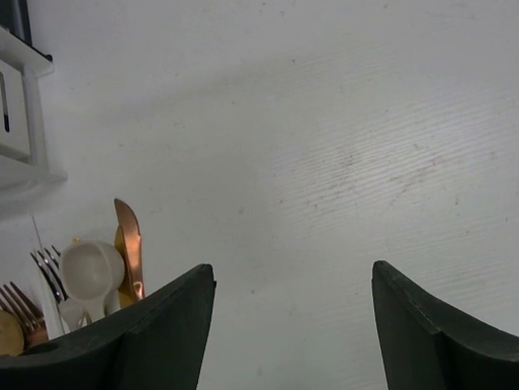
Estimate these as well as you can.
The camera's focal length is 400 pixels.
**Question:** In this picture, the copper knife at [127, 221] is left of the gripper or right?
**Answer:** left

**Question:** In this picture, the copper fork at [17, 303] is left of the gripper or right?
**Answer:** left

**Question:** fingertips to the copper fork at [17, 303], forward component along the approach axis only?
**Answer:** 7.8cm

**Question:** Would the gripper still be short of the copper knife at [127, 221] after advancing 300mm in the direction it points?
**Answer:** no

